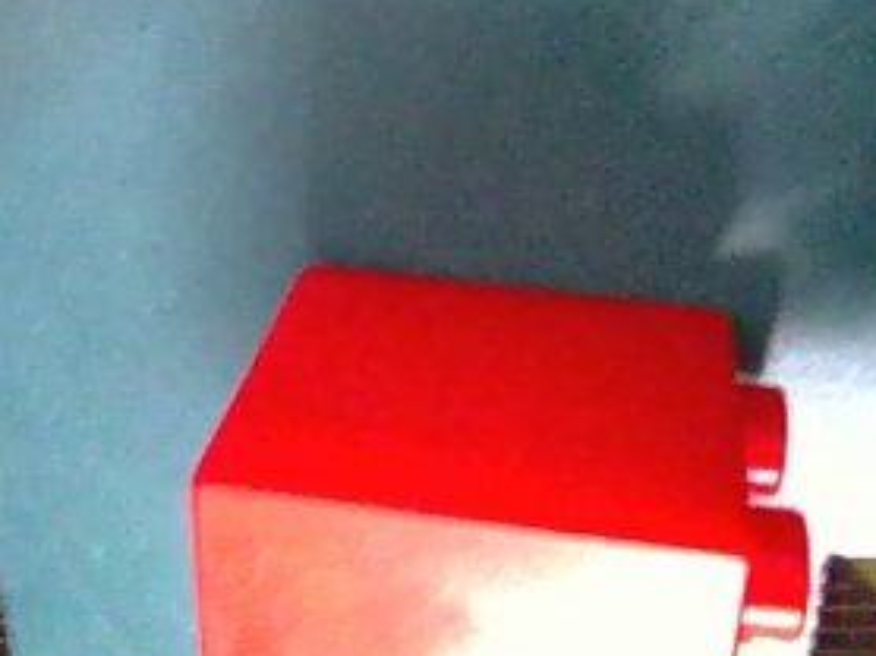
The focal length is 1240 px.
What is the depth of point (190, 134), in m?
0.112
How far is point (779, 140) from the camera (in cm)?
10.1
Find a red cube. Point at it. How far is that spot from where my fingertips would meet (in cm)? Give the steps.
Where the fingertips would meet: at (412, 620), depth ≈ 9.3 cm
Red cube: at (489, 562), depth ≈ 8.4 cm
Ahead = object depth - fingertip depth = 8.4 - 9.3 = -0.9 cm
Right of the fingertips ≈ 0.5 cm
Down from the fingertips ≈ -0.7 cm
Total distance = √(ahead² + right² + down²) = √((-0.9)² + 0.5² + (-0.7)²) = 1.2 cm
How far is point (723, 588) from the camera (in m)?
0.082
